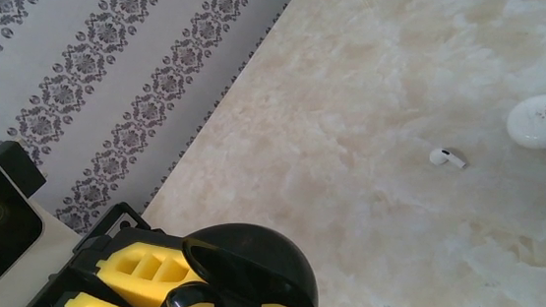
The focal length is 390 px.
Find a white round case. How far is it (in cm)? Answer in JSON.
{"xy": [533, 120], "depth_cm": 31.8}
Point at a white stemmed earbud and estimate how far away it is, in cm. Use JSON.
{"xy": [447, 157], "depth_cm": 36.3}
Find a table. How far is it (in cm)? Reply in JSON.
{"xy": [414, 263], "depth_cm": 34.6}
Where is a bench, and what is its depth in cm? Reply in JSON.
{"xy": [394, 253], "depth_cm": 36.1}
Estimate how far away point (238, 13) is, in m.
0.723
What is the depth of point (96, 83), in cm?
62.9
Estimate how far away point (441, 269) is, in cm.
32.9
